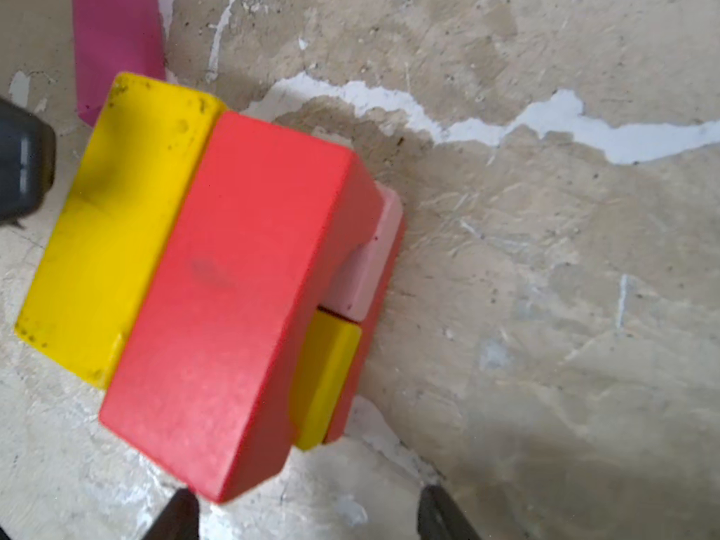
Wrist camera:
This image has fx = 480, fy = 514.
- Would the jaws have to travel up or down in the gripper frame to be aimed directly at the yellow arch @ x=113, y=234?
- To aim directly at the yellow arch @ x=113, y=234, the end effector must shift, in its own frame, up.
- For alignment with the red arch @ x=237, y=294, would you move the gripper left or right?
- Left.
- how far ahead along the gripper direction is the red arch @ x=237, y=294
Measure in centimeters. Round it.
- 1 centimeter.
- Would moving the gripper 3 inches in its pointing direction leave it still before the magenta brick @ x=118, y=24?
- Yes.
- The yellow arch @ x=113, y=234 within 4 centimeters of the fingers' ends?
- No.
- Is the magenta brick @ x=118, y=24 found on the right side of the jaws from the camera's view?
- No.
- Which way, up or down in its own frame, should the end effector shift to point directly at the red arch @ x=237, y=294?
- For pointing at the red arch @ x=237, y=294, the required vertical shift in the gripper's frame is up.
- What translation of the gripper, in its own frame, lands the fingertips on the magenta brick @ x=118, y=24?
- It's 2.5 inches left, 3.1 inches up and 4.9 inches forward.
